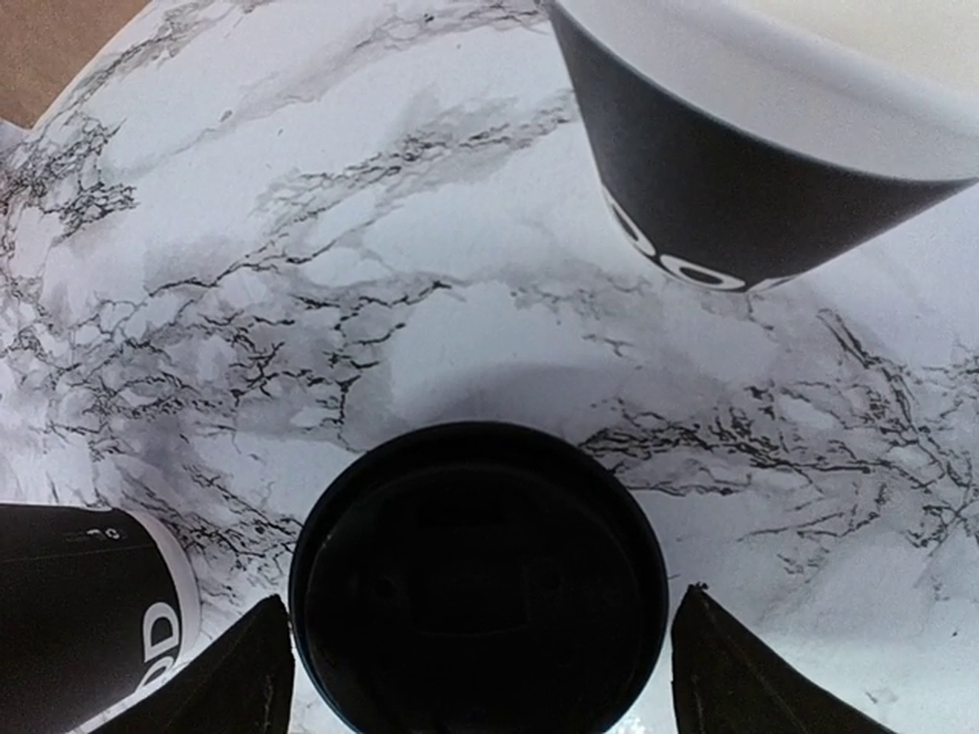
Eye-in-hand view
> To push the black cup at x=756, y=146 out of the shot without it ever being centred, should the camera turn left or right?
Options: left | right
left
> If you average the pixel positions of the black cup and the black lid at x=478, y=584, is the result to the left or right of the black lid?
Options: right | left
right
> Would the black cup need a longer hook than the black lid to pull it in to the camera?
Options: no | yes
no
